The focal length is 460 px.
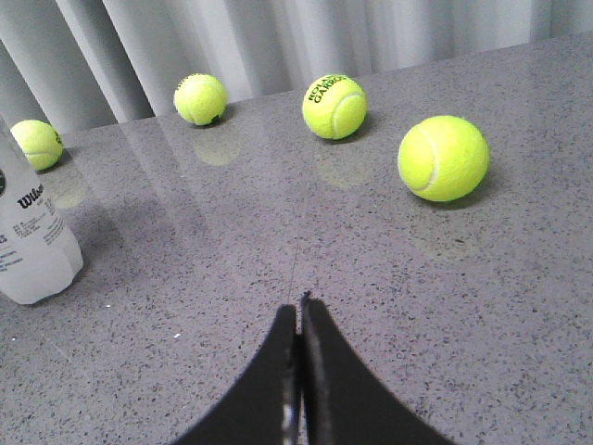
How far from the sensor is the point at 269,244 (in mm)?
377

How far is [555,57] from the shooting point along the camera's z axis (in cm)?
51.3

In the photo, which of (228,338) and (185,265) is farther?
(185,265)

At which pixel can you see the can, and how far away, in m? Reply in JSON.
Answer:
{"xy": [32, 241], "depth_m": 0.353}

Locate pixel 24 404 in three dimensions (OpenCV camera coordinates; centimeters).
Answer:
(-17.9, 12.8, 30.6)

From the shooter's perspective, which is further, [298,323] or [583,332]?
[583,332]

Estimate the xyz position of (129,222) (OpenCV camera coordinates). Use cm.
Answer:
(-16.5, 1.1, 46.0)

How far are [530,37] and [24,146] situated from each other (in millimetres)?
654

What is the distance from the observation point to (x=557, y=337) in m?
0.251

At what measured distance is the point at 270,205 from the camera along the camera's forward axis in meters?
0.422

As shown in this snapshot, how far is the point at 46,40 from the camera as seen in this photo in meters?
0.668

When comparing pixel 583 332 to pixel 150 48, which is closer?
pixel 583 332

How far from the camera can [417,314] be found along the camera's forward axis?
0.935 ft

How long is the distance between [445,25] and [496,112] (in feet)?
0.638

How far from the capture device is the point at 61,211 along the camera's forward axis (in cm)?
51.8

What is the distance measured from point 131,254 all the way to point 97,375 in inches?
4.96

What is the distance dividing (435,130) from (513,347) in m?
0.158

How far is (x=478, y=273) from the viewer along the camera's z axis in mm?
299
